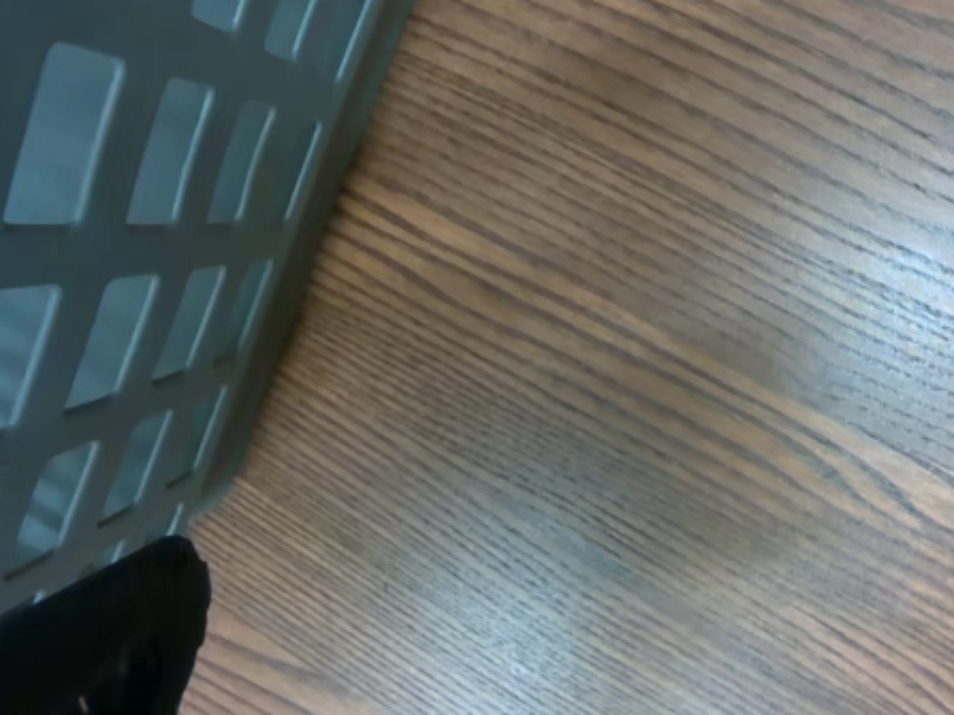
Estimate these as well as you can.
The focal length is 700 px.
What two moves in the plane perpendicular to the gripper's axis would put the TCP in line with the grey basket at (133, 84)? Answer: Left by 0.067 m / up by 0.060 m
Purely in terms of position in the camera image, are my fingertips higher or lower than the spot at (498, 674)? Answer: Higher
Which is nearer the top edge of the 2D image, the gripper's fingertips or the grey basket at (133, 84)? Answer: The grey basket at (133, 84)
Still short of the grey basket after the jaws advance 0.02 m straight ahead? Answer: Yes
